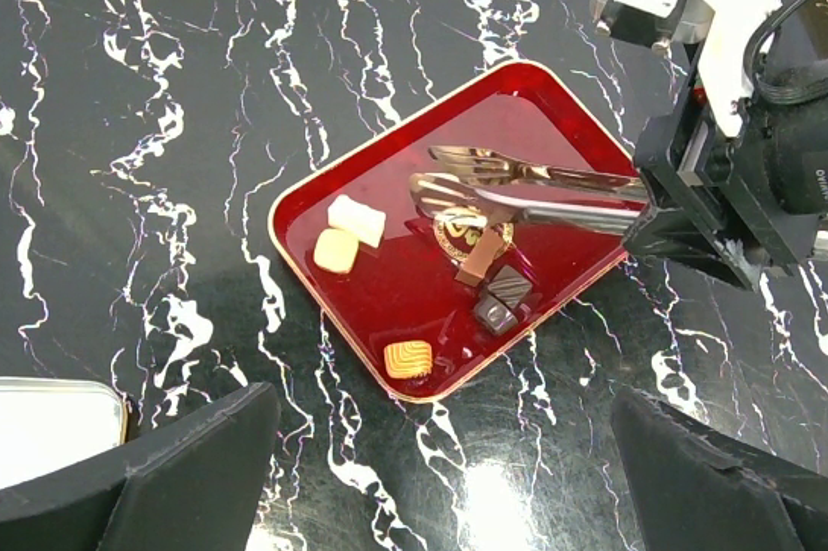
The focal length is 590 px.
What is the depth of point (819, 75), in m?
0.205
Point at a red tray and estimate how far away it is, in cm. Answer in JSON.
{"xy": [401, 295], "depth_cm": 38.7}
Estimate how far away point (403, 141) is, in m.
0.416
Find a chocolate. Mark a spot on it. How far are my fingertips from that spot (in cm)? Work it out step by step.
Where the fingertips would meet: pixel (445, 404), depth ≈ 14.9 cm
Chocolate: pixel (493, 313), depth ≈ 36.7 cm
Ahead = object depth - fingertip depth = 36.7 - 14.9 = 21.8 cm
Right of the fingertips ≈ 2.6 cm
Down from the fingertips ≈ -2.8 cm
Total distance = √(ahead² + right² + down²) = √(21.8² + 2.6² + (-2.8)²) = 22.1 cm
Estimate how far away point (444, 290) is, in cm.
39.2
